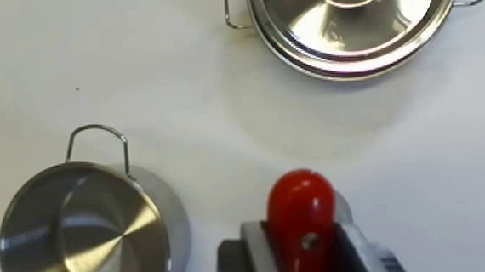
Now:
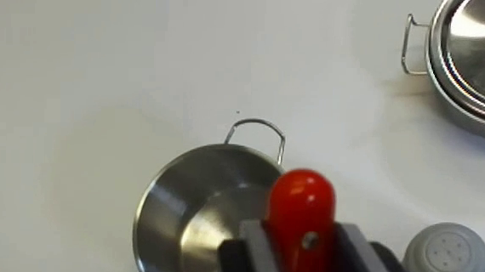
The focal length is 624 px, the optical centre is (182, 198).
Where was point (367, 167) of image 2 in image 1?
[217, 125]
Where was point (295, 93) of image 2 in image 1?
[127, 54]
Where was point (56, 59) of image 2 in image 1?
out of view
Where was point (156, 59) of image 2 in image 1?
out of view
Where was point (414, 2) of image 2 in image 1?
out of view
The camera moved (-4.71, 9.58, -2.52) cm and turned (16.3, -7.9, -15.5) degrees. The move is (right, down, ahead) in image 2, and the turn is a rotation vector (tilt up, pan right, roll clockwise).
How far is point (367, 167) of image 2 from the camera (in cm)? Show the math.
Match in image 1: (217, 125)
Lens distortion: small
Without the rotation = (217, 125) rotated by (-16.3, 7.9, 15.5) degrees = (299, 327)
Parallax in y = 327 - 167 = 160 px
Pixels from centre = 327 - 198 = 129 px
Depth = (focal length * move down - pixels from centre * move ahead) / parallax = (624 * 9.58 - 129 * (-2.52)) / 160 = (5977.92 - (-325.08)) / 160 = 6303 / 160 = 39.4 cm
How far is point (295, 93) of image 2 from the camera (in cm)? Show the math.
Match in image 1: (127, 54)
Lens distortion: small
Without the rotation = (127, 54) rotated by (-16.3, 7.9, 15.5) degrees = (229, 235)
Parallax in y = 235 - 93 = 142 px
Pixels from centre = 235 - 198 = 37 px
Depth = (focal length * move down - pixels from centre * move ahead) / parallax = (624 * 9.58 - 37 * (-2.52)) / 142 = (5977.92 - (-93.24)) / 142 = 6071.16 / 142 = 42.8 cm
